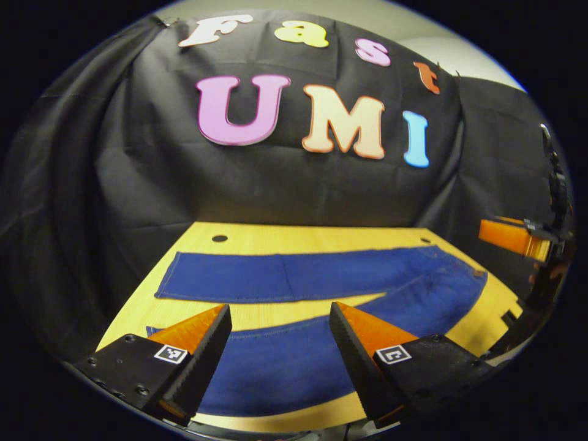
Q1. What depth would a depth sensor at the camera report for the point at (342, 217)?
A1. 77.2cm

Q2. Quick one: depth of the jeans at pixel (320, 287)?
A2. 42.3cm

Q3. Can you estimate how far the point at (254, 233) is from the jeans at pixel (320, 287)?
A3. 35.3cm

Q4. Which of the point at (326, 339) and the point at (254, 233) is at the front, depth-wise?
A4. the point at (326, 339)

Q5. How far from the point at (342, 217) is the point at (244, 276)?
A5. 48.7cm

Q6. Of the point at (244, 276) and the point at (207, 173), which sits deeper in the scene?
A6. the point at (207, 173)

